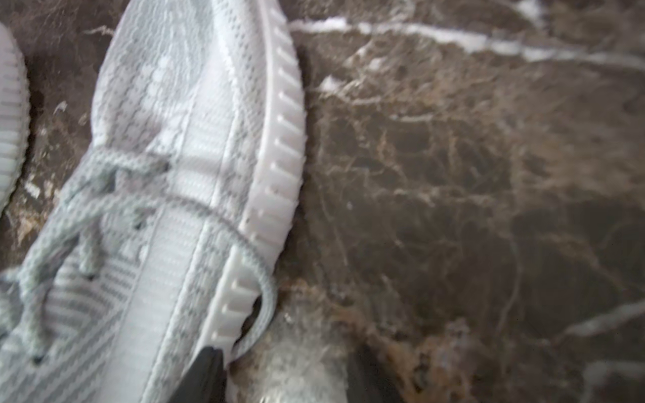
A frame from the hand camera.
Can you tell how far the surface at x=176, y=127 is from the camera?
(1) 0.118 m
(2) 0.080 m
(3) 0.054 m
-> 1
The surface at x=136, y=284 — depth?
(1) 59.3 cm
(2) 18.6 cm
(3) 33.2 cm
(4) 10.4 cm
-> 4
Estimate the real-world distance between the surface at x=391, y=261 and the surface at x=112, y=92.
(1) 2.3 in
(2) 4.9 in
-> 2
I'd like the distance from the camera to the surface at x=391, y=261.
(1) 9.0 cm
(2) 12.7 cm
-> 2
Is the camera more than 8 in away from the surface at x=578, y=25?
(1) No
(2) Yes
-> 1
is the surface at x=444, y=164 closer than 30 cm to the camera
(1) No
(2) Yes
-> 2
